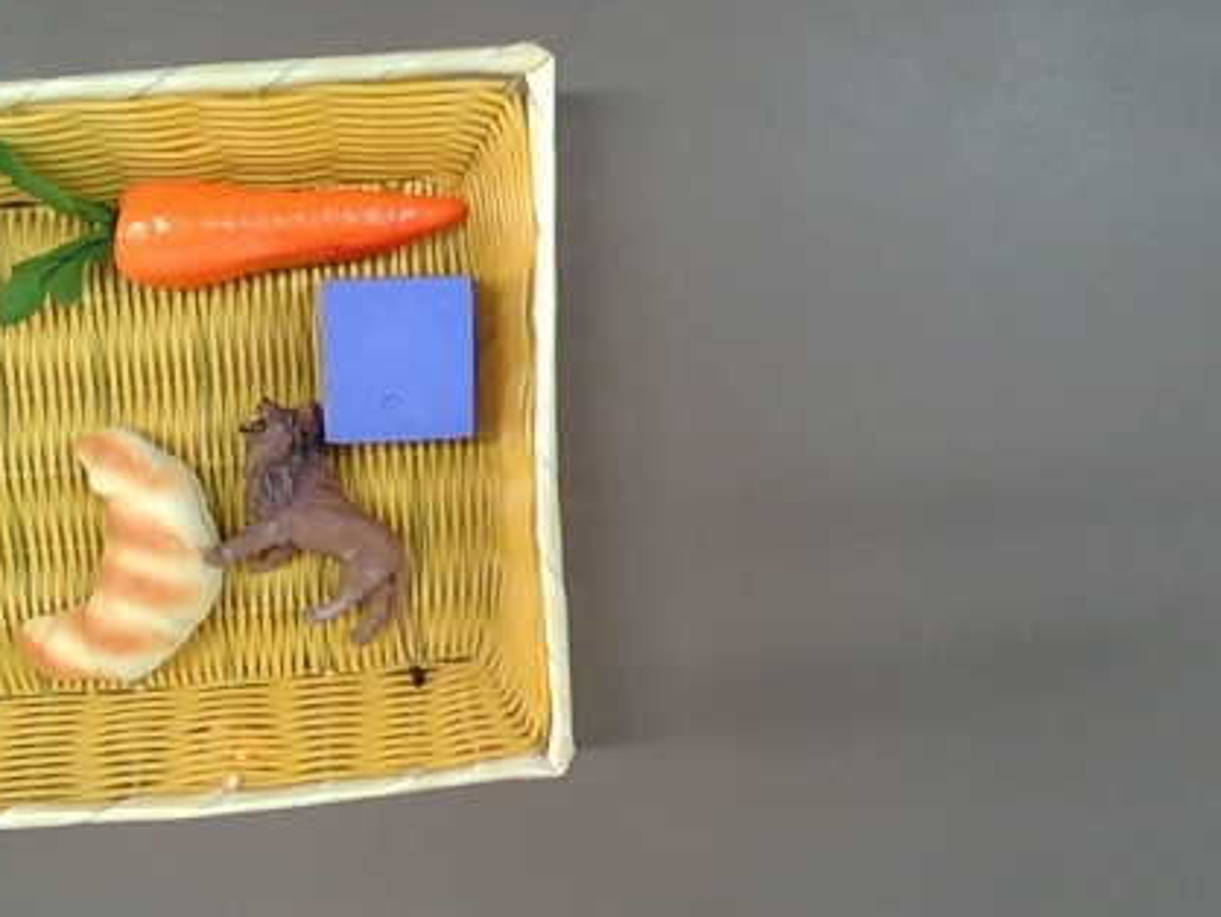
Next, the distance between the toy carrot at column 170, row 232 and the purple block at column 398, row 334. Use mm. Roughly is fine. Reply in plain English.
The estimated distance from the purple block at column 398, row 334 to the toy carrot at column 170, row 232 is 101 millimeters.
Determine the physical width of the purple block at column 398, row 334. Use mm. Roughly is fine. Reply in plain English.
Measured across, the purple block at column 398, row 334 comes to 60 millimeters.
